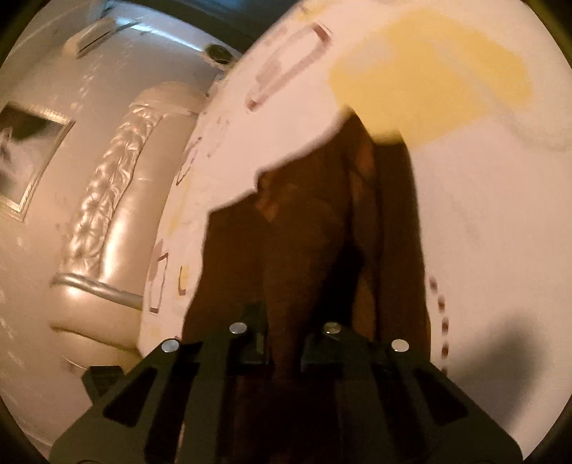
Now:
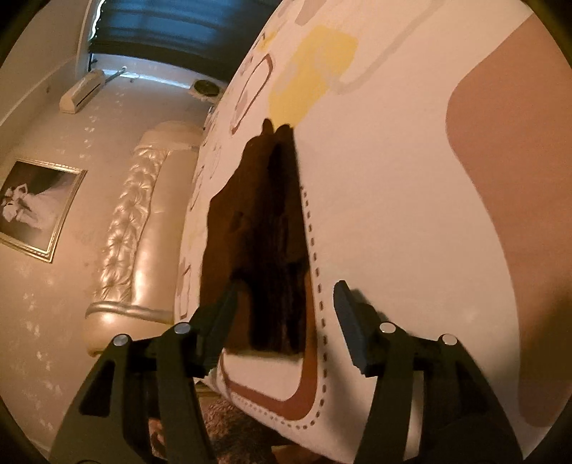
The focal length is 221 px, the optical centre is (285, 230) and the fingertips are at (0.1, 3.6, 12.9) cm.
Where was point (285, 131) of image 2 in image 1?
[392, 143]
